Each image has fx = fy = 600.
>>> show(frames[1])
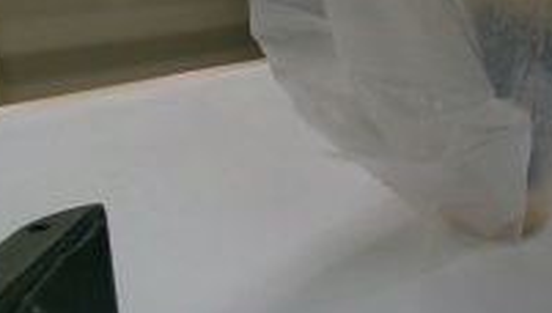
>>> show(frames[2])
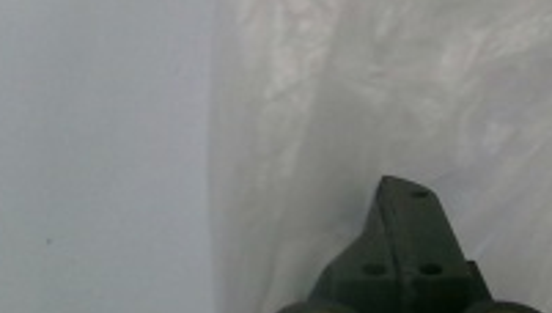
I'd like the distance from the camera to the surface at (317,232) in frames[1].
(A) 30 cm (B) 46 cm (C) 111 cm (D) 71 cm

A

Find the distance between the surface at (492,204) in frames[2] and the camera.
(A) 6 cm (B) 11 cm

B

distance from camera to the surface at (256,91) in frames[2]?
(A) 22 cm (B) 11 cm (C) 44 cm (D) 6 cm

B

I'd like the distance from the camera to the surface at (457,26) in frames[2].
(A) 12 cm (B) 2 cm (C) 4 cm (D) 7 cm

A

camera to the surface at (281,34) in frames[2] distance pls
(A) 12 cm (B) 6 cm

A

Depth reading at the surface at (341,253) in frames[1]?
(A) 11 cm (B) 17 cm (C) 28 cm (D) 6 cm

C

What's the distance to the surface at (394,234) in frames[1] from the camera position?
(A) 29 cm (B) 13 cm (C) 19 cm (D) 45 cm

A

